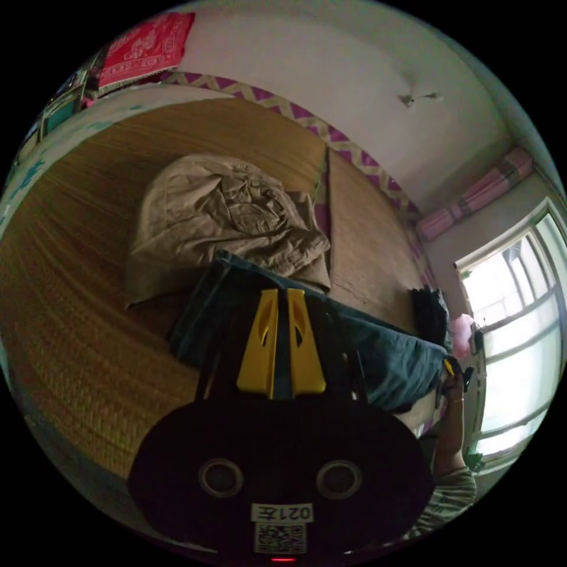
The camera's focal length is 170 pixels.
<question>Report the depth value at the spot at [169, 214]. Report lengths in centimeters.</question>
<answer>Its depth is about 26.7 cm.</answer>
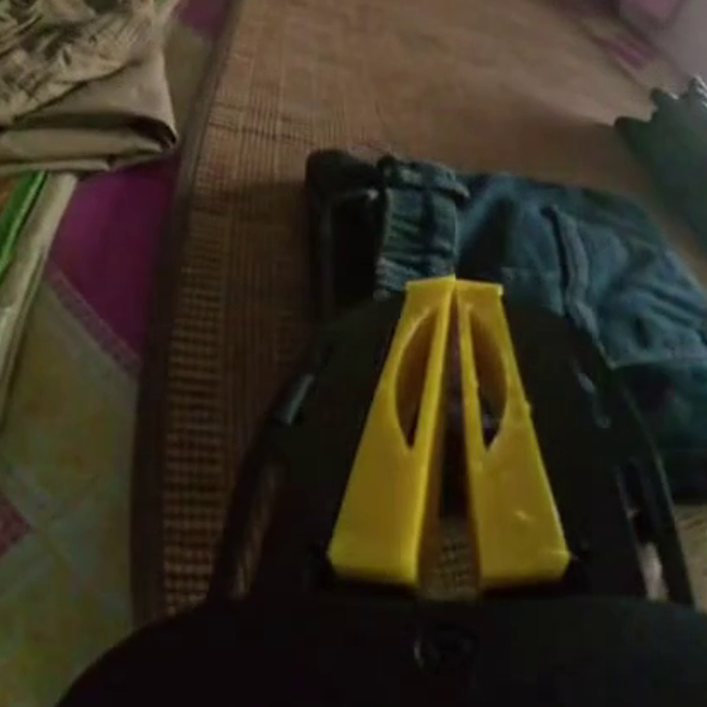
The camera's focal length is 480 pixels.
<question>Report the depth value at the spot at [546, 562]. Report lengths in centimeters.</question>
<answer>Its depth is about 6.2 cm.</answer>
